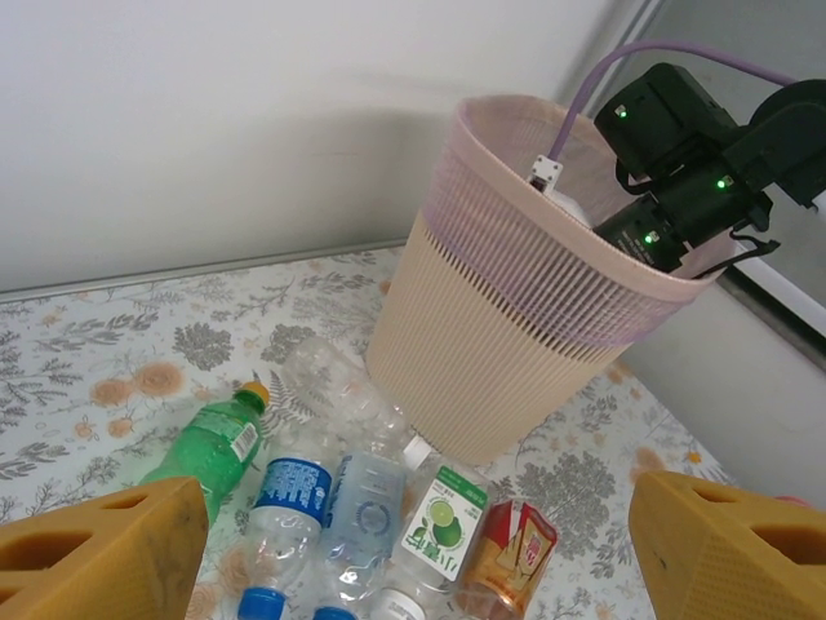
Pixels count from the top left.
* **sideways and up-down end effector shift to the cap at (265,597):** Left: 10.3 cm, down: 25.9 cm.
* **the bottle at (213,451) along-axis offset from the jaw tips:** 23.2 cm.
* **the bottle at (213,451) L/R of the fingertips:** Left.
